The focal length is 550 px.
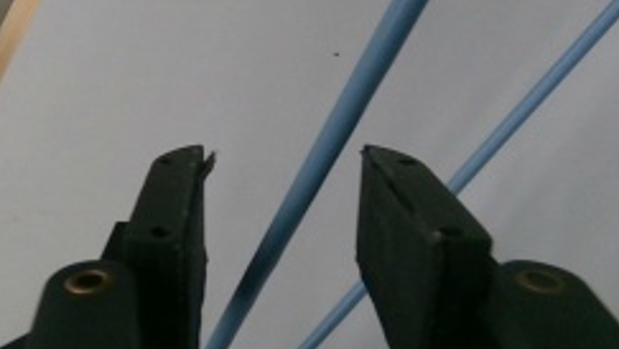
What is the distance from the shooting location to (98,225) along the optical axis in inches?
10.78

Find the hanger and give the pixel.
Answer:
(398, 34)

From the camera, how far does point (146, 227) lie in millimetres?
76

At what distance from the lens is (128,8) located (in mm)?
334

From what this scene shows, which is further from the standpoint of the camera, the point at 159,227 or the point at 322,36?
the point at 322,36

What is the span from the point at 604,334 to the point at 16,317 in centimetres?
29.0

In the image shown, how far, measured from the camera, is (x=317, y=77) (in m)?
0.242

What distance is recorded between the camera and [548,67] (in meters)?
0.197

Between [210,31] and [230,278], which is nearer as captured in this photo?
[230,278]

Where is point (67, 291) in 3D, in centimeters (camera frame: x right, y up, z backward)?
(-3.0, -1.5, -6.5)

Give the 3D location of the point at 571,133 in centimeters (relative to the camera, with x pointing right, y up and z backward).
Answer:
(8.1, 1.3, -18.6)

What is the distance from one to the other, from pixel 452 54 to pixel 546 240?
0.252 ft

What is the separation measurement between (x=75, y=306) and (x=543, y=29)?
0.188m

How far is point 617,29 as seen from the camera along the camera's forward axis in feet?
0.627

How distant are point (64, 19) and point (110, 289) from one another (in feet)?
1.181

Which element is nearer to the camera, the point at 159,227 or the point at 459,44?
the point at 159,227

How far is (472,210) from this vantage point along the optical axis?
19.1 centimetres

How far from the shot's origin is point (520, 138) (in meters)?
0.192
